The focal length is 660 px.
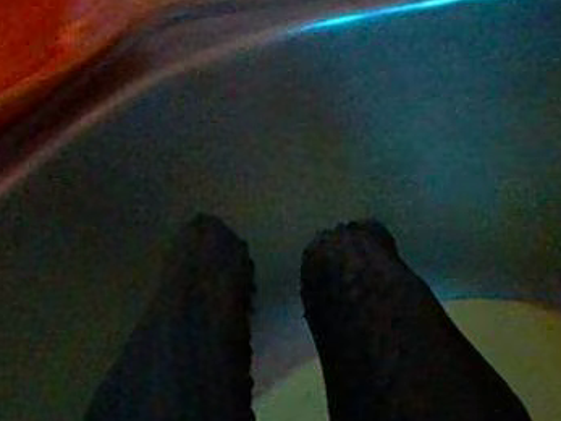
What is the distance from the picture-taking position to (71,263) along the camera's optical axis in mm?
244

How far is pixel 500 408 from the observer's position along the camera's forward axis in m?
0.067

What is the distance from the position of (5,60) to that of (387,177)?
175 mm

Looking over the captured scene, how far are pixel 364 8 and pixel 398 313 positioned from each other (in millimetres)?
215

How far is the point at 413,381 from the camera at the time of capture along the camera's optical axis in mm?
70

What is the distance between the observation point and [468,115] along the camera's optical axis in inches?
10.76

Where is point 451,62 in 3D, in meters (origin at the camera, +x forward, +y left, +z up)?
(0.265, -0.069, 0.060)

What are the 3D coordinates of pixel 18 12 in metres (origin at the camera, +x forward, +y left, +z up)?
(0.252, 0.106, 0.080)

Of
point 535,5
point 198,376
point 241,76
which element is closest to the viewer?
point 198,376

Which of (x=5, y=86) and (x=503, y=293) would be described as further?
(x=503, y=293)

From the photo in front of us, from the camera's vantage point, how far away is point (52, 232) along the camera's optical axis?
23.8 cm

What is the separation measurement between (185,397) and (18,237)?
18.2 cm

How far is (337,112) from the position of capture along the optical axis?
28.6 cm

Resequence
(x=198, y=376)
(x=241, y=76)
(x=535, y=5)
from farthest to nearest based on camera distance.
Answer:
(x=241, y=76) → (x=535, y=5) → (x=198, y=376)

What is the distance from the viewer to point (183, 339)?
0.239 ft

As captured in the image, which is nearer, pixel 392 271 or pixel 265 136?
pixel 392 271

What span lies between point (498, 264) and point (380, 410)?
0.253 metres

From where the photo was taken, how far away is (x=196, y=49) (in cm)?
28.7

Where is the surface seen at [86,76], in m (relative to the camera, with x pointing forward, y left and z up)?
(0.286, 0.088, 0.061)

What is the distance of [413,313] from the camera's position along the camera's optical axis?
0.078 meters

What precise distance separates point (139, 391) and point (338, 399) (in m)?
0.026

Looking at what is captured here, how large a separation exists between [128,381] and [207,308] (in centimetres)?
1.4

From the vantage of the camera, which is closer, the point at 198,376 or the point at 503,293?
the point at 198,376
